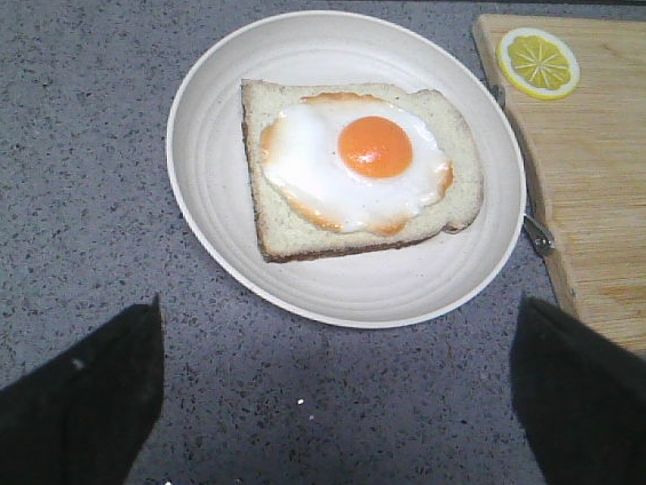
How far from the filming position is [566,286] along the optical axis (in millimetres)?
313

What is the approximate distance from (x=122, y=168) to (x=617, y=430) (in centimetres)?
27.5

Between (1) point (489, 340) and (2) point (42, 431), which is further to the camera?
(1) point (489, 340)

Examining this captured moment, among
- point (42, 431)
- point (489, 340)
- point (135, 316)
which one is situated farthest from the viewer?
point (489, 340)

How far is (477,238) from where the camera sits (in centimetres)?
31.5

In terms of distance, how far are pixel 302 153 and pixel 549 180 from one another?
0.155 m

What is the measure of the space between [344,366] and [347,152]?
0.111 m

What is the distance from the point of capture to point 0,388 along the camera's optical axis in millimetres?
248

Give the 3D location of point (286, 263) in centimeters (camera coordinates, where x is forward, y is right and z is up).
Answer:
(29.2, -1.9, -1.1)

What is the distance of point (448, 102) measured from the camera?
1.105 ft

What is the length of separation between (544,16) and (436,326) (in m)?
0.250

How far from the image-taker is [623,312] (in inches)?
12.20

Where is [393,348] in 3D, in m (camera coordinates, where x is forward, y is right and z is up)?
(0.289, 0.036, -0.054)

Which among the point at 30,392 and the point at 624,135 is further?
the point at 624,135

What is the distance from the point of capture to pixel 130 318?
0.095m

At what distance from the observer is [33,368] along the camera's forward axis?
0.254m

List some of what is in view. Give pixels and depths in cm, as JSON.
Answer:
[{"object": "lemon slice", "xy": [540, 63], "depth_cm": 37.3}, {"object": "sandwich", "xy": [358, 164], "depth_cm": 30.0}]

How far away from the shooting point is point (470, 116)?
339mm
